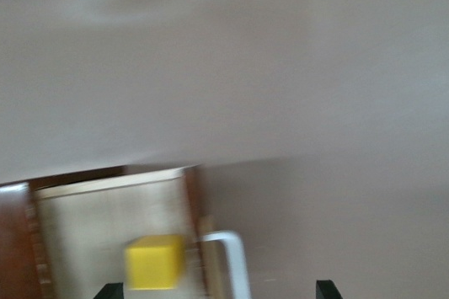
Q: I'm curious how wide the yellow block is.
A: 6.8 centimetres
